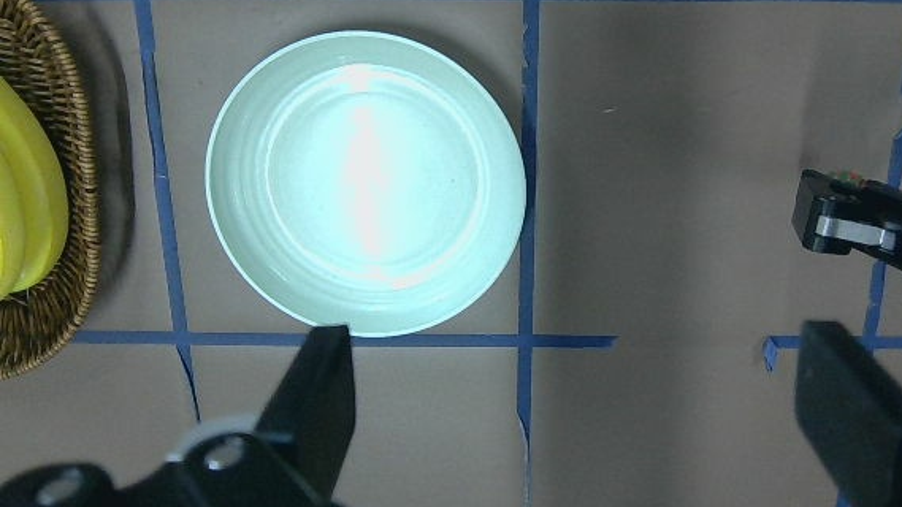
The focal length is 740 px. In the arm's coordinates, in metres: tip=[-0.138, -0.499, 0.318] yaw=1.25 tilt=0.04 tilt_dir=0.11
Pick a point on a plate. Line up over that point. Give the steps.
Plate: at (365, 175)
Spot straight below the gripper: (540, 102)
Offset right in the image ≈ -0.112 m
Offset up in the image ≈ -0.043 m
Image right, in the arm's axes = (cos(yaw), sin(yaw)) = (cos(1.25), sin(1.25)) = (0.315, 0.949)
Image up, in the arm's axes = (-sin(yaw), cos(yaw)) = (-0.949, 0.315)
Move = offset right × image right + offset up × image up = -0.112 × (0.315, 0.949) + (-0.043) × (-0.949, 0.315) = (0.006, -0.120) m
Target = tip + move = (-0.138, -0.499) + (0.006, -0.120) = (-0.132, -0.619) m
Distance to move = √(0.006² + (-0.120)²) = 0.120 m
Lined up before moving (within 0.02 m)? 0.120 ≥ 0.02, so no
